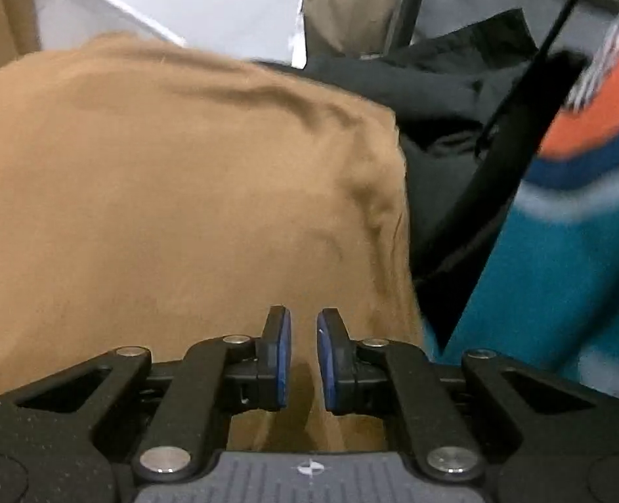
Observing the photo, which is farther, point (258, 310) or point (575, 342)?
point (258, 310)

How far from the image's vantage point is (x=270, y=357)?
0.322 feet

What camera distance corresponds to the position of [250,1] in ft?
1.002

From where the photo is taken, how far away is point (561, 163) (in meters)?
0.127

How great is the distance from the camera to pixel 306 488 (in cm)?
5.5

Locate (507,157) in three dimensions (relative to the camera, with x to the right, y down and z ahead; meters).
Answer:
(0.079, -0.036, 0.181)

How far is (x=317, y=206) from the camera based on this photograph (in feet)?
0.747

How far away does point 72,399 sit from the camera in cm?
7.6

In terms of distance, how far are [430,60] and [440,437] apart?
43.2 centimetres

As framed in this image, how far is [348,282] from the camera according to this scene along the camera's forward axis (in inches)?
8.27

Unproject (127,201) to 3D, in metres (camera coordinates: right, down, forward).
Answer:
(-0.079, -0.020, 0.199)

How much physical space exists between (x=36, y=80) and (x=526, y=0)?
443mm

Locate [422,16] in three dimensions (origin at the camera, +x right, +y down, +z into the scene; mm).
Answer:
(116, -239, 450)

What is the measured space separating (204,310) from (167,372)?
9.9 centimetres

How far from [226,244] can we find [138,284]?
41 millimetres

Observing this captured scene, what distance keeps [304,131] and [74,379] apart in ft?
0.654

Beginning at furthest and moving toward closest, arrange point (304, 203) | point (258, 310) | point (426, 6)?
point (426, 6) → point (304, 203) → point (258, 310)

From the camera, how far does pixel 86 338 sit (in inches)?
6.46

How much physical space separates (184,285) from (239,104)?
0.113 meters

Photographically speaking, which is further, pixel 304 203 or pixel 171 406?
pixel 304 203

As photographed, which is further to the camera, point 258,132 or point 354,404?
point 258,132

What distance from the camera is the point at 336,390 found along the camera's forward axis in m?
0.094

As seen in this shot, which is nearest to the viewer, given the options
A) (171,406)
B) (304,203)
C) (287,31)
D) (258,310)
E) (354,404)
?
(171,406)
